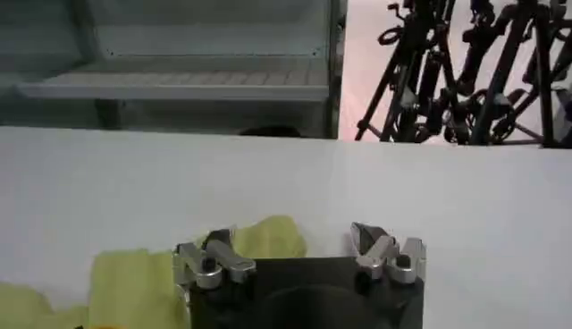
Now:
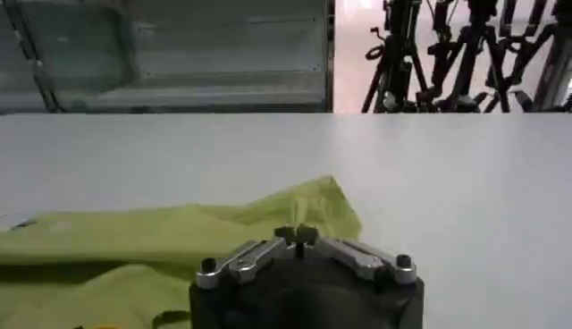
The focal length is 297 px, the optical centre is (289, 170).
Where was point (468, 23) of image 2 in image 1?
[514, 1]
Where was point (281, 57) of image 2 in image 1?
[275, 38]
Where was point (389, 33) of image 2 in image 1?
[408, 12]
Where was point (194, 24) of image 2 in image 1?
out of view
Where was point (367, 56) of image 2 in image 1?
[380, 40]
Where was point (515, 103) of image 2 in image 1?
[556, 103]
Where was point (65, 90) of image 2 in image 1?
out of view
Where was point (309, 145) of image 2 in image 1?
[322, 226]
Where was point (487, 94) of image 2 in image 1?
[524, 91]
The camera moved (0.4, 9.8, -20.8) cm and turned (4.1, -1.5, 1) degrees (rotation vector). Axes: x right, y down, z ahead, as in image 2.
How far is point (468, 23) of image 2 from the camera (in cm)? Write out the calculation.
Same point in image 1: (514, 1)
Lens distortion: small
With the camera's turn undone = (514, 1) rotated by (-4.1, 1.5, -1) degrees = (515, 21)
Parallax in x = 515 - 468 = 47 px
Pixels from centre = 515 - 289 = 226 px
Depth = (focal length · move right - pixels from centre · move ahead) / parallax = (297 · 0.4 - 226 · (-20.8)) / 47 = (118.8 - (-4700.8)) / 47 = 4819.6 / 47 = 102.5 cm
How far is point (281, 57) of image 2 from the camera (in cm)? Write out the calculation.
Same point in image 1: (275, 38)
Lens distortion: small
With the camera's turn undone = (275, 38) rotated by (-4.1, 1.5, -1) degrees = (281, 63)
Parallax in y = 63 - 57 = 6 px, too small to triangulate
Depth ≈ 129.8 cm
